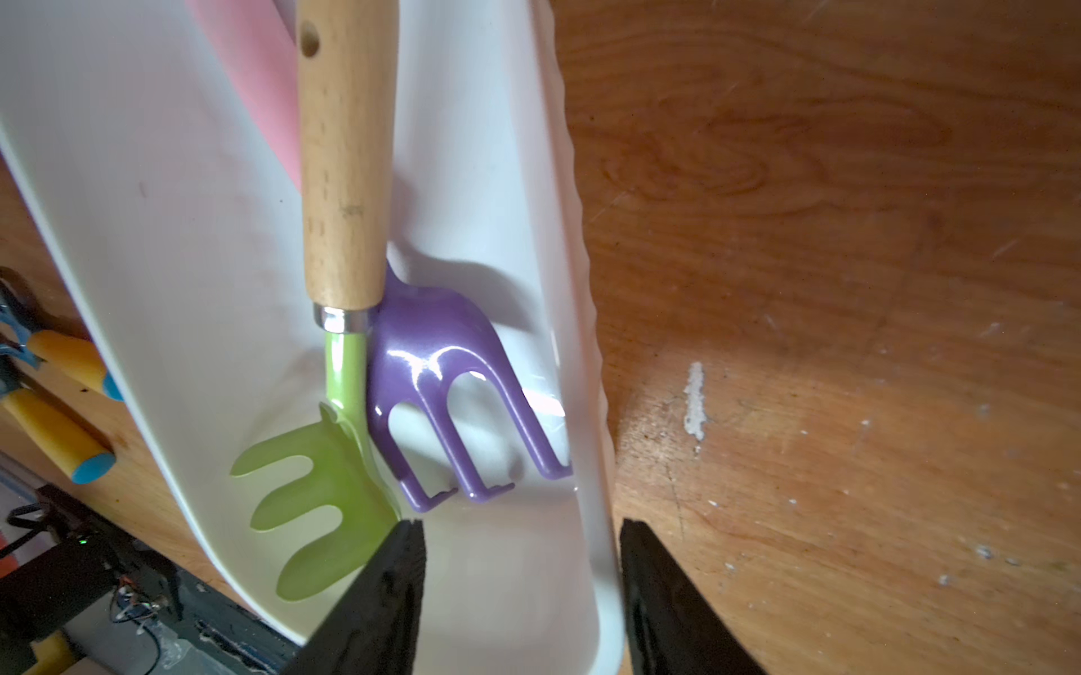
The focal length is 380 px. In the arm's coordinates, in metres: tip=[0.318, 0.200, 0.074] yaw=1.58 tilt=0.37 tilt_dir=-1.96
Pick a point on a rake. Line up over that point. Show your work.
Rake: pixel (342, 175)
Going straight down, the gripper lands at: (586, 419)
Offset right in the image: about -0.058 m
Offset up in the image: about 0.083 m
Image right, in the arm's axes = (cos(yaw), sin(yaw)) = (cos(1.58), sin(1.58)) = (-0.009, 1.000)
Image up, in the arm's axes = (-sin(yaw), cos(yaw)) = (-1.000, -0.009)
Move = offset right * image right + offset up * image up = -0.058 * (-0.009, 1.000) + 0.083 * (-1.000, -0.009) = (-0.082, -0.059) m
Goal = tip + move = (0.318, 0.200) + (-0.082, -0.059) = (0.236, 0.141) m
Length of the move = sqrt((-0.082)^2 + (-0.059)^2) = 0.101 m
Already lined up (within 0.02 m)? 0.101 >= 0.02, so no
